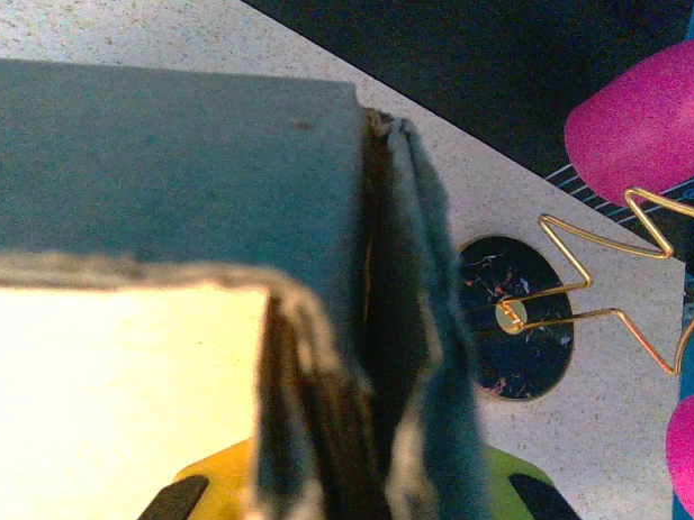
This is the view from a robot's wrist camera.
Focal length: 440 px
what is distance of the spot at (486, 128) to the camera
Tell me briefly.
About 45.0 centimeters.
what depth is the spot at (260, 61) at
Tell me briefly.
About 39.5 centimeters.
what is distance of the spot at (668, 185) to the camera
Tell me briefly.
Estimated at 27.9 centimeters.
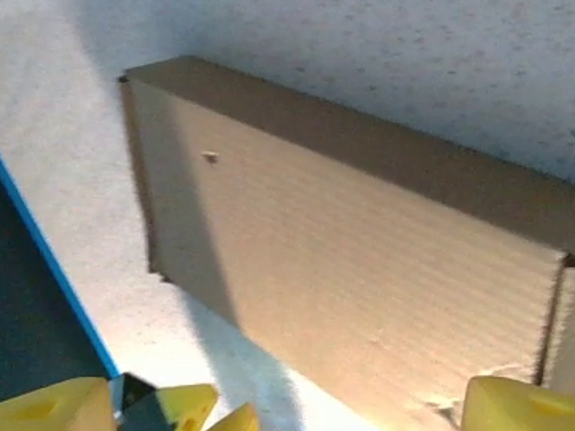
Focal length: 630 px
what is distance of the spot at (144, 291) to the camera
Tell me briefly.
About 63.4 centimeters.
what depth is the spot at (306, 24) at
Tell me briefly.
About 32.3 centimeters.
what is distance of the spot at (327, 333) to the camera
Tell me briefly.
Estimated at 33.8 centimeters.
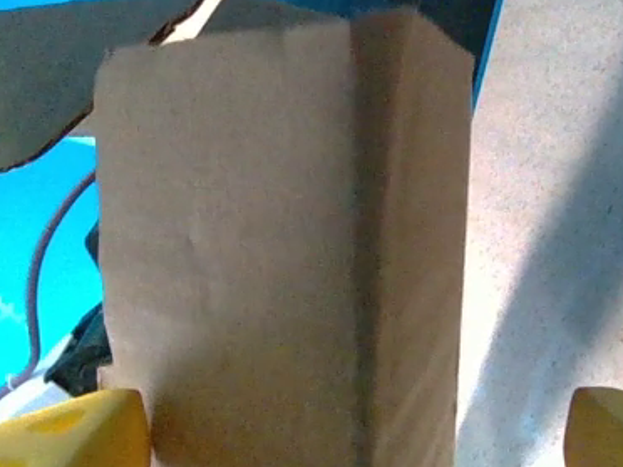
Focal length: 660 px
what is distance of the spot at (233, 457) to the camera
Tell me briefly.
About 8.9 centimeters.
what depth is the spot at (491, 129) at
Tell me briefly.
About 66.1 centimeters.
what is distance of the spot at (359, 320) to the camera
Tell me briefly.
Estimated at 7.3 centimeters.
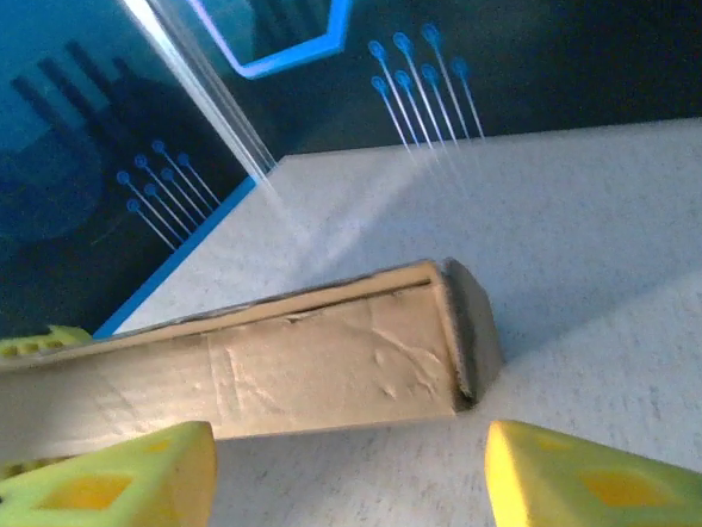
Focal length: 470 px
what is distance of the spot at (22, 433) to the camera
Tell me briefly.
About 23.0 centimeters.
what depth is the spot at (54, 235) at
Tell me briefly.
About 62.5 centimeters.
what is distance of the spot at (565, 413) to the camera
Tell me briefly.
Estimated at 26.5 centimeters.
